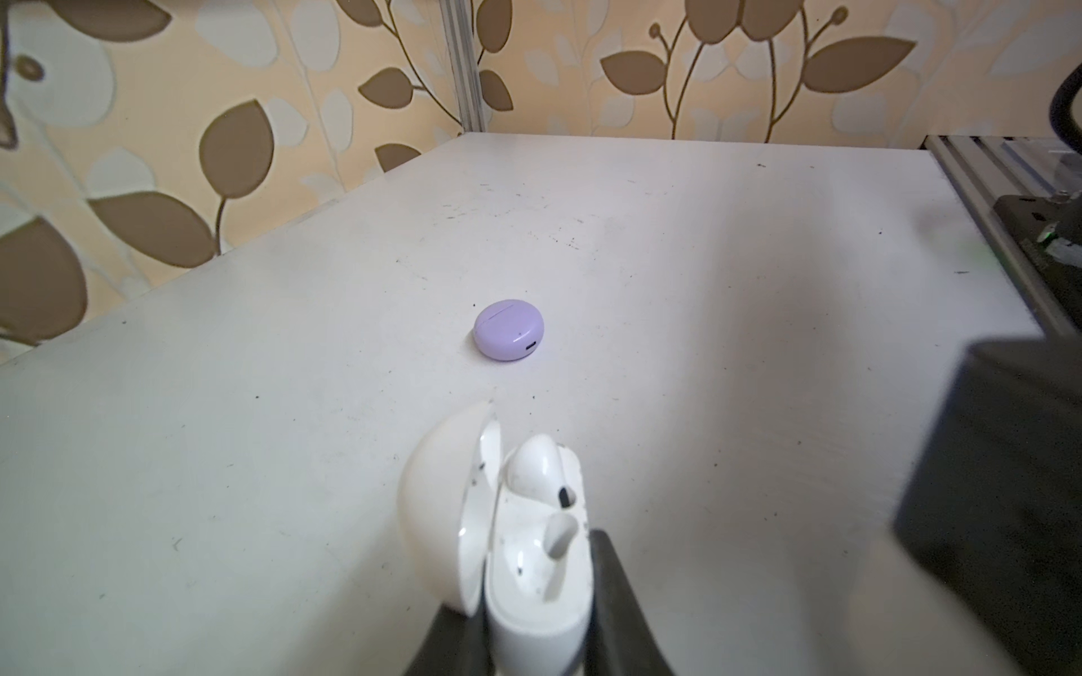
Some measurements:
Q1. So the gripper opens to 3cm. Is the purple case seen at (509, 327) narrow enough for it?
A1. No.

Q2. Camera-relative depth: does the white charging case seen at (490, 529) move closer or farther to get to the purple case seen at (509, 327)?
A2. Farther.

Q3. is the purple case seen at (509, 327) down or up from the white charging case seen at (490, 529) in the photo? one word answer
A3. Up.

